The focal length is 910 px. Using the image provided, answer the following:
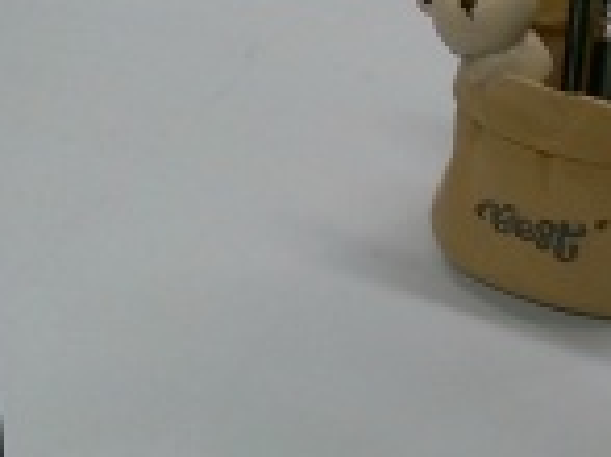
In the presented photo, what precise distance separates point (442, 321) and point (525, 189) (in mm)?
52

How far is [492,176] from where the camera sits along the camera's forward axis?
0.261 metres

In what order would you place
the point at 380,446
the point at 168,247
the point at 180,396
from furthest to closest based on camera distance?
1. the point at 168,247
2. the point at 180,396
3. the point at 380,446

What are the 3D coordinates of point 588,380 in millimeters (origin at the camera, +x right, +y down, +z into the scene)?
(81, 43, 256)

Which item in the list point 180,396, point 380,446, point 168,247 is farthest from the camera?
point 168,247

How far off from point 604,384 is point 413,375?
0.178 feet

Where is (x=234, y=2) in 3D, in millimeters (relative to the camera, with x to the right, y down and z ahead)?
(-37, -120, 484)

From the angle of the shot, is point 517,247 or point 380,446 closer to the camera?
point 380,446

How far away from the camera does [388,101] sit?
1.272ft

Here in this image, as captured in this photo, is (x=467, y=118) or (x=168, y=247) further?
(x=168, y=247)

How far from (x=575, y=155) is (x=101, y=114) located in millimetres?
232

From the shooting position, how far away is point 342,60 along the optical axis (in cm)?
42.3

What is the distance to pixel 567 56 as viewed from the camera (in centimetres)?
27.5

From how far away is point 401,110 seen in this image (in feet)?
1.255

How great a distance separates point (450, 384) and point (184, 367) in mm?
80

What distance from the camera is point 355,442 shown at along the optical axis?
24.7 centimetres

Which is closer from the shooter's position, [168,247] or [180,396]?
[180,396]

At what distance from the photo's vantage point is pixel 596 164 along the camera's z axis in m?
0.239

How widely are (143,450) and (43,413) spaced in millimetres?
36

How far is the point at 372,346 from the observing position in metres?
0.275

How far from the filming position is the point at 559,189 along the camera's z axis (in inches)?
9.80

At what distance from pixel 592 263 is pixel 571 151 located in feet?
0.122

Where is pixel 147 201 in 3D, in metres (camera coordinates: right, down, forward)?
(-0.060, -0.010, 0.347)
